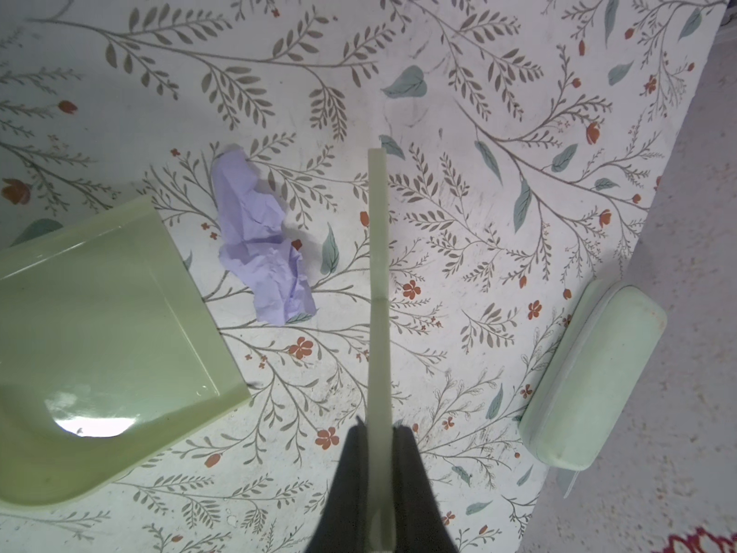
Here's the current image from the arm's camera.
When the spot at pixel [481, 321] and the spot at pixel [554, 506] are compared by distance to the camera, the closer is the spot at pixel [481, 321].
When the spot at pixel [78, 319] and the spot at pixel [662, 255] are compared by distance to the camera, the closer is the spot at pixel [78, 319].
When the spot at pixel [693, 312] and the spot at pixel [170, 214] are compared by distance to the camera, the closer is the spot at pixel [170, 214].
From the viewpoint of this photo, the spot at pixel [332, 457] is 25.1 centimeters away.
